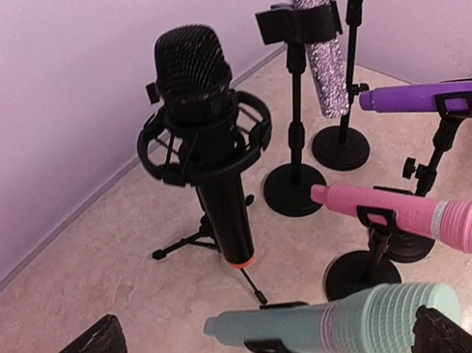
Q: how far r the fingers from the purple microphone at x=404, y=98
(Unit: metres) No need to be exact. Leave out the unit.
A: 0.33
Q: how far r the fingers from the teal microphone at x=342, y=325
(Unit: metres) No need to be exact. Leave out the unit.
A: 0.08
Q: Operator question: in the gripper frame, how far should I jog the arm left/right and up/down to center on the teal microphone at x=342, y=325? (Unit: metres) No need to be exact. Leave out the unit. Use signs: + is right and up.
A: (0.04, -0.06)
